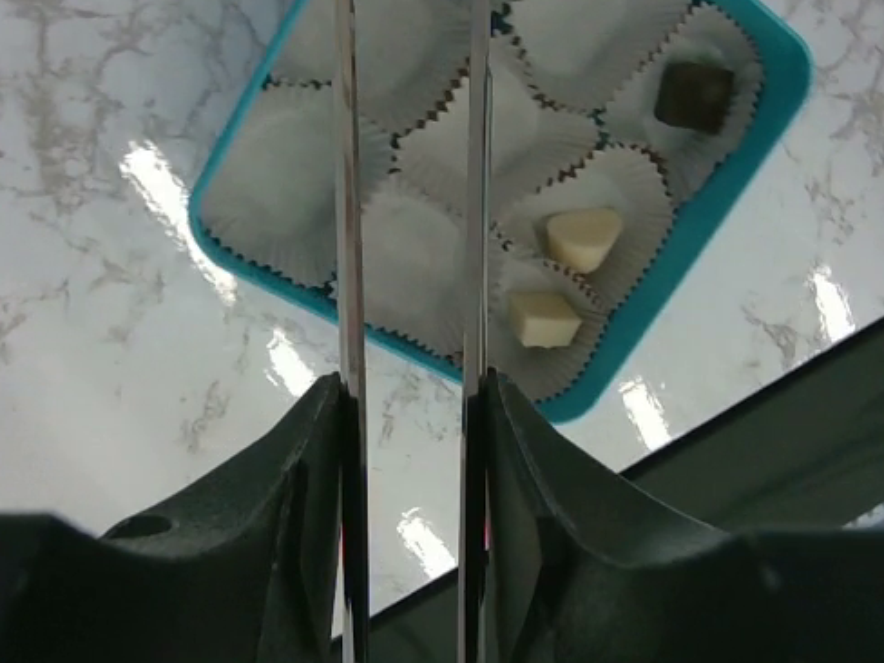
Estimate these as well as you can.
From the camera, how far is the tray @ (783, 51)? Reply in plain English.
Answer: The camera is 27.7 cm from the tray @ (783, 51).
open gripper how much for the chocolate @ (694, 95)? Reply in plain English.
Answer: Looks like 3.0 cm.
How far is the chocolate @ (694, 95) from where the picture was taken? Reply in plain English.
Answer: Depth: 30.4 cm.
